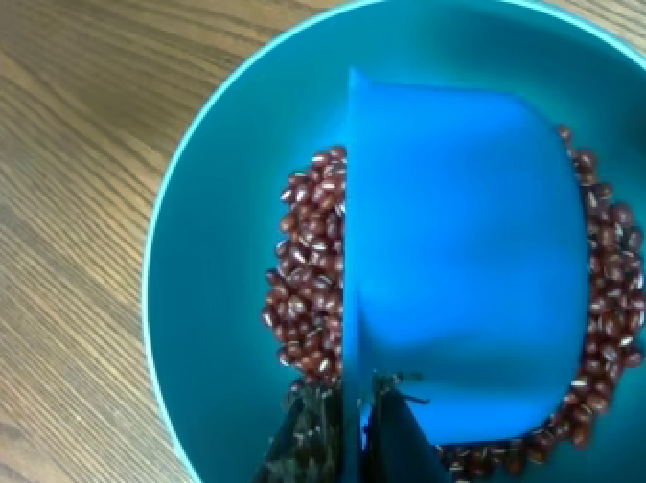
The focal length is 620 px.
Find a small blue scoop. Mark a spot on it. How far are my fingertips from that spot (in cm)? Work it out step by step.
Where the fingertips would meet: at (365, 417), depth ≈ 9.5 cm
Small blue scoop: at (468, 280), depth ≈ 11.3 cm
Ahead = object depth - fingertip depth = 11.3 - 9.5 = 1.8 cm
Right of the fingertips ≈ 1.9 cm
Down from the fingertips ≈ -1.8 cm
Distance = √(ahead² + right² + down²) = √(1.8² + 1.9² + (-1.8)²) = 3.2 cm
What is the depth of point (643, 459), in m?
0.174
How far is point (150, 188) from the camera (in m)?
0.311
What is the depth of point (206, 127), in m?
0.188
